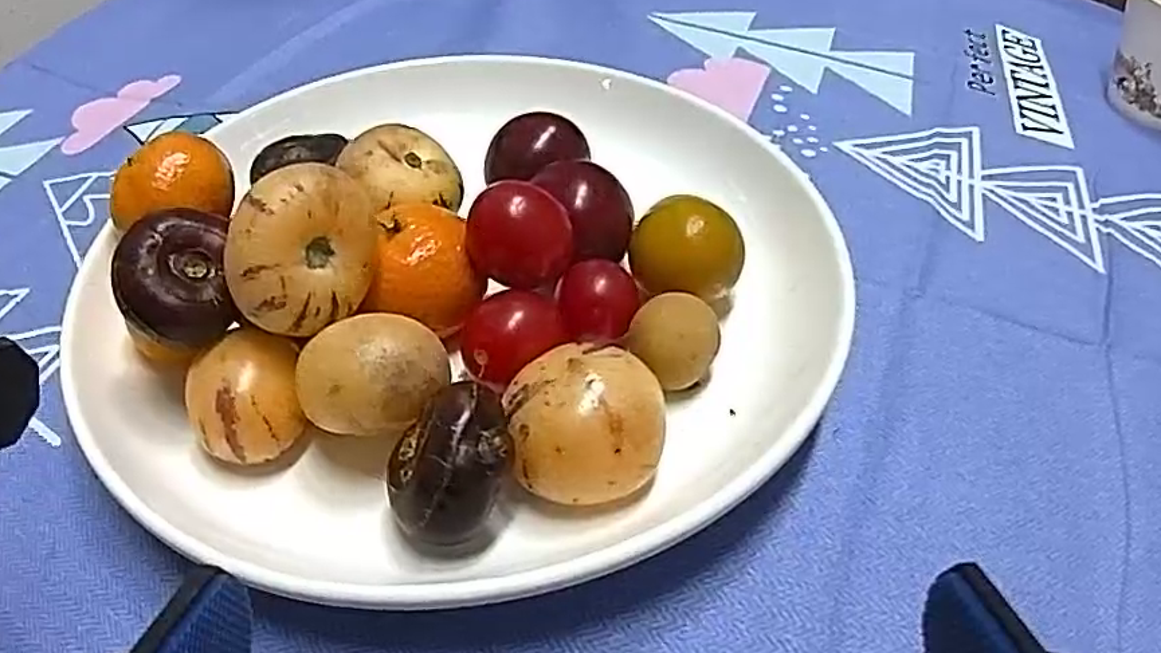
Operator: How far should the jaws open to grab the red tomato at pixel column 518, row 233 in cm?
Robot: approx. 3.1 cm
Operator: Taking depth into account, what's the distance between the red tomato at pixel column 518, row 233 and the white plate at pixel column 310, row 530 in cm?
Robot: approx. 10.2 cm
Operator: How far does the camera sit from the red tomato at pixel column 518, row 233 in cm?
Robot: approx. 23.7 cm
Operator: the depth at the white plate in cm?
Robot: approx. 21.0 cm
